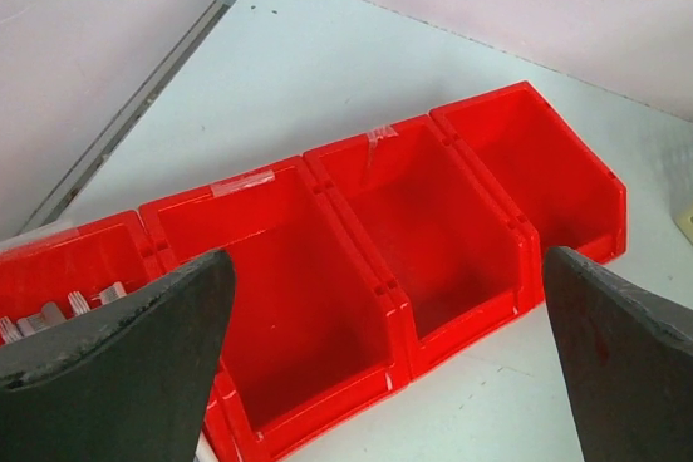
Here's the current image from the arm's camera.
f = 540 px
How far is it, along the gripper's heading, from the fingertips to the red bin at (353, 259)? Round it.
Approximately 12 centimeters.

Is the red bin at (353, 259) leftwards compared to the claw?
Yes.

